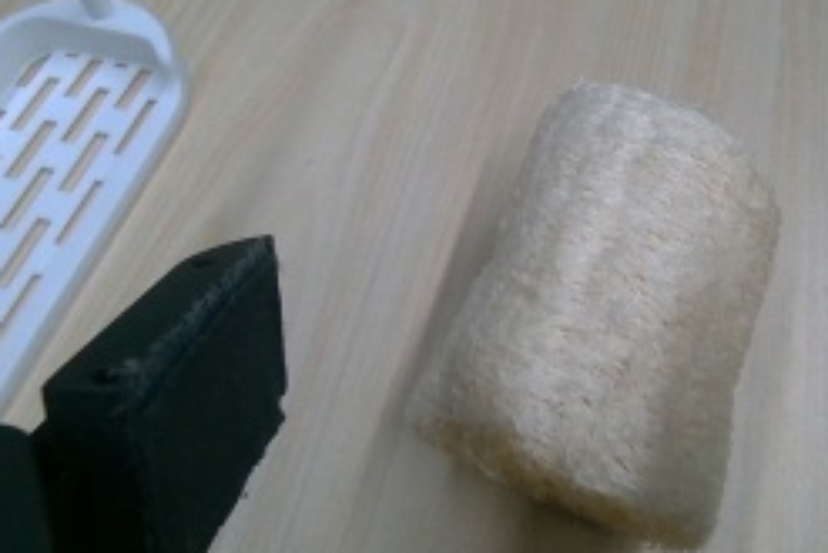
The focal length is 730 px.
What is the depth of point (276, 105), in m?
0.229
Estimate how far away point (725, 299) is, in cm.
13.8
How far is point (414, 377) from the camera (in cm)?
18.6
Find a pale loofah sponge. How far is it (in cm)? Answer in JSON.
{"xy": [581, 377], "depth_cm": 12.4}
